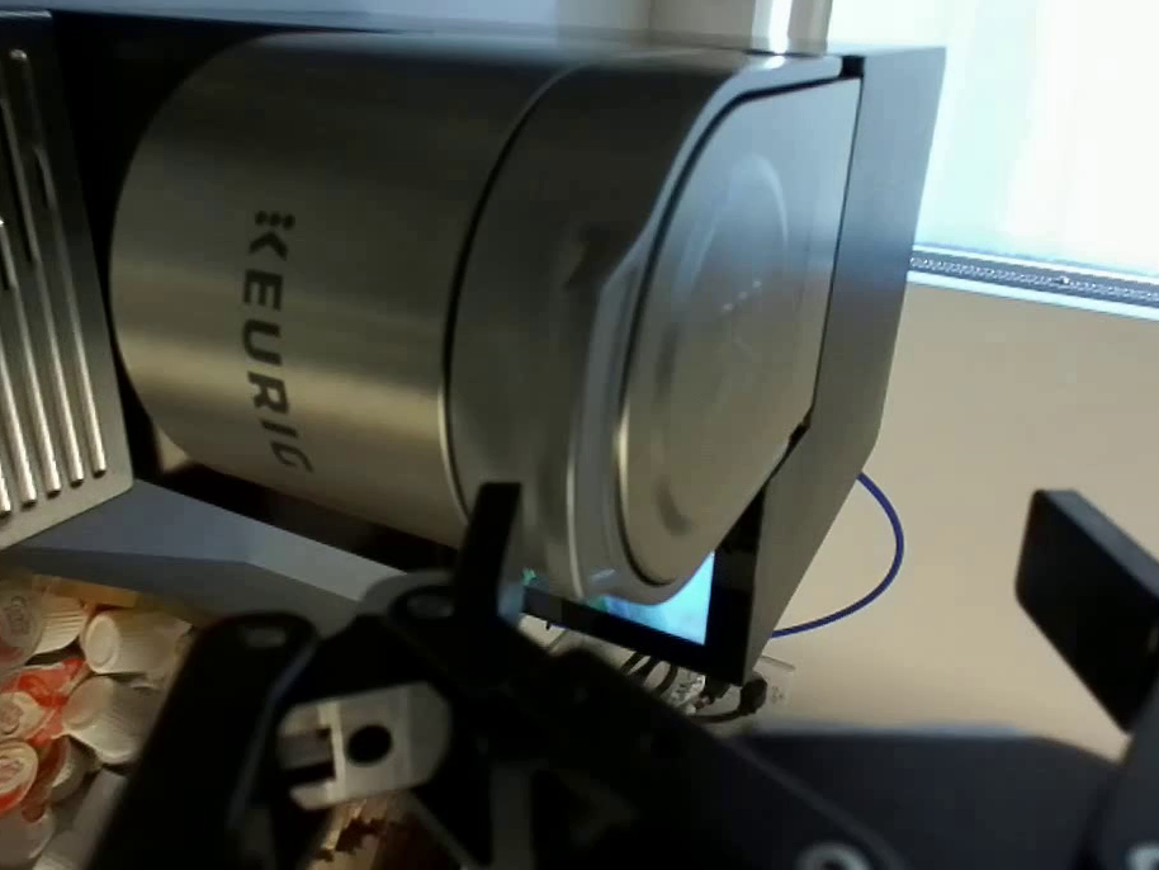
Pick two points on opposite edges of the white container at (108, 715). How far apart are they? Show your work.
Physical span ≈ 3.1 cm
Edges: (92, 749), (122, 685)
Span in the image = √((122 − 92)² + (749 − 685)²) = 71 px
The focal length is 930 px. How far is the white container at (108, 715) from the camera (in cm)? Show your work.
Distance = focal length × physical span ÷ span in the image = 930 × 3.1 ÷ 71 = 40.6 cm
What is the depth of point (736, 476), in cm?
24.2
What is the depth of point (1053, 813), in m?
0.084
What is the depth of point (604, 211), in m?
0.165
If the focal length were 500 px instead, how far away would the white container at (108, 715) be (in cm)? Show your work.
Distance = focal length × physical span ÷ span in the image = 500 × 3.1 ÷ 71 = 21.8 cm
